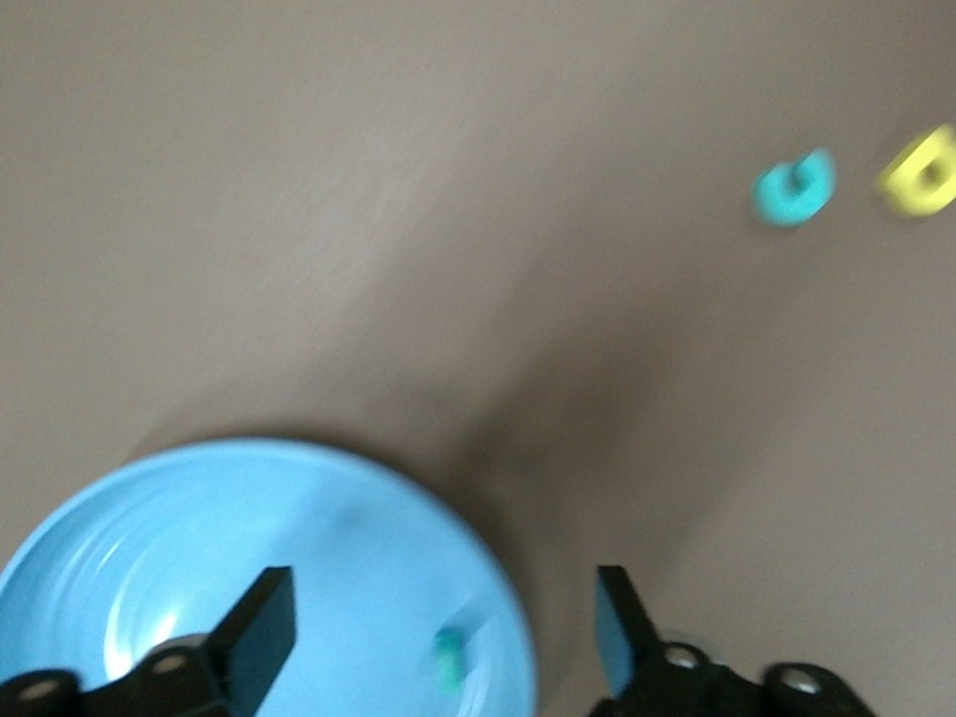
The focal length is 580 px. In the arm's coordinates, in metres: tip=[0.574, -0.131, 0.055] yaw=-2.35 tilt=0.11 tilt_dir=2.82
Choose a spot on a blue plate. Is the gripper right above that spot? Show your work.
Blue plate: at (141, 563)
Spot straight below the gripper: (447, 522)
Offset right in the picture ≈ -0.116 m
Offset up in the picture ≈ -0.019 m
Picture right, in the arm's axes = (cos(yaw), sin(yaw)) = (cos(-2.35), sin(-2.35)) = (-0.703, -0.711)
Picture up, in the arm's axes = (-sin(yaw), cos(yaw)) = (0.711, -0.703)
Move = offset right × picture right + offset up × picture up = -0.116 × (-0.703, -0.711) + (-0.019) × (0.711, -0.703) = (0.068, 0.096) m
Goal = tip + move = (0.574, -0.131) + (0.068, 0.096) = (0.642, -0.035) m
Distance to move = √(0.068² + 0.096²) = 0.118 m
Lined up (within 0.02 m)? 0.118 ≥ 0.02, so no
